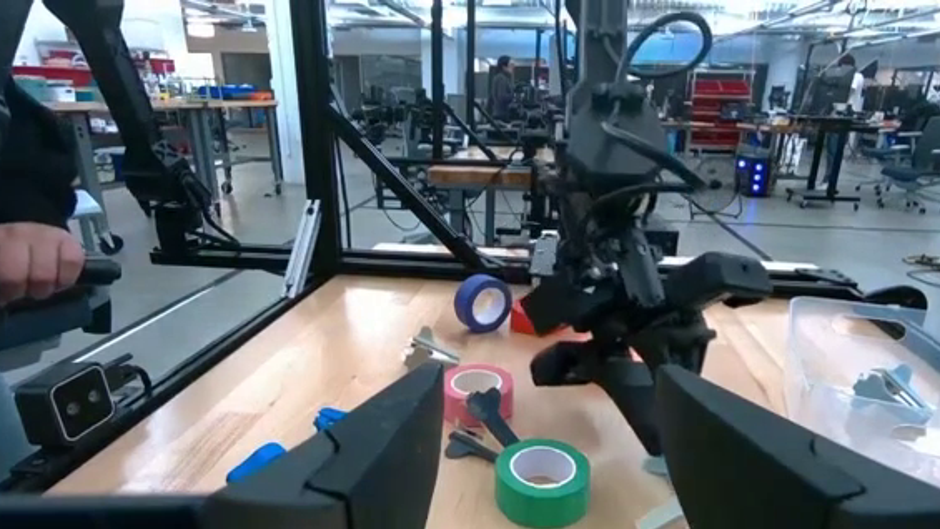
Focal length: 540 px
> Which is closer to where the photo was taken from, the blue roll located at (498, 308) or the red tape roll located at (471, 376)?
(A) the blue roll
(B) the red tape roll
(B) the red tape roll
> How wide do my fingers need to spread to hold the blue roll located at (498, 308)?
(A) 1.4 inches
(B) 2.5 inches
(B) 2.5 inches
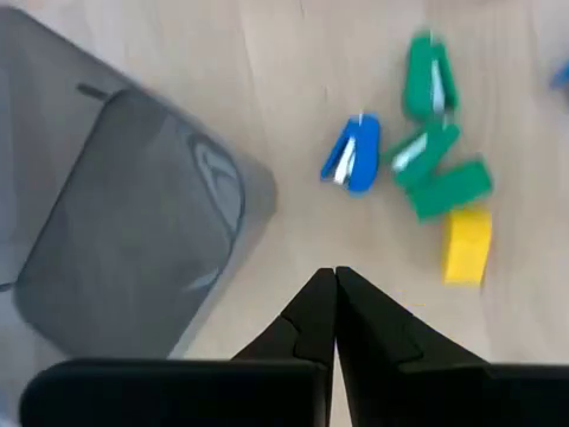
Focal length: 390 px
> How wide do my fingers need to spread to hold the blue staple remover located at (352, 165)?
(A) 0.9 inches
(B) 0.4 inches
(A) 0.9 inches
